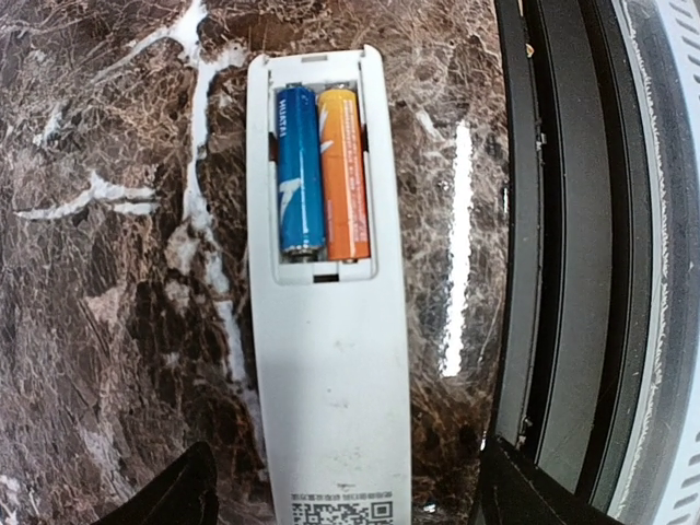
If you read the image row by row starting at the top edge, which of the blue battery near [300, 190] or the printed code sticker near [329, 511] comes up first?
Answer: the blue battery
If y grows downward from the top of the photo, does the printed code sticker near [329, 511] have a smaller y than the blue battery near [300, 190]?
Answer: no
